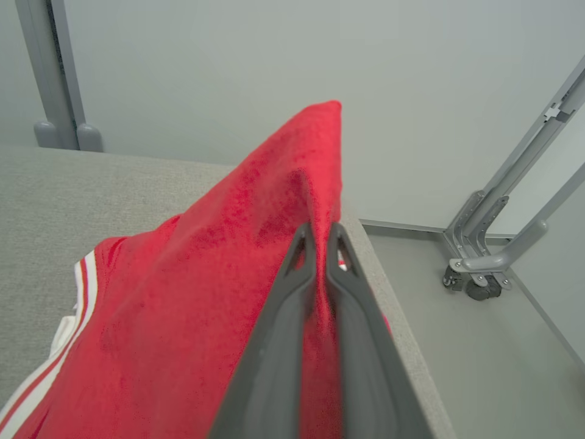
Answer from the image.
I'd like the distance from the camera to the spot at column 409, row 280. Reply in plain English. The depth is 722 mm.
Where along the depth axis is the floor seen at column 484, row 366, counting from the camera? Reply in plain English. It's roughly 580 mm from the lens.
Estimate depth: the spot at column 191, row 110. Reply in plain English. Around 603 mm.
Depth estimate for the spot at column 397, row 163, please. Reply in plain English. 705 mm from the camera.
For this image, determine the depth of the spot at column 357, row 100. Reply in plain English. The spot at column 357, row 100 sits about 605 mm away.
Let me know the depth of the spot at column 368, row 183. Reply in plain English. Estimated at 740 mm.
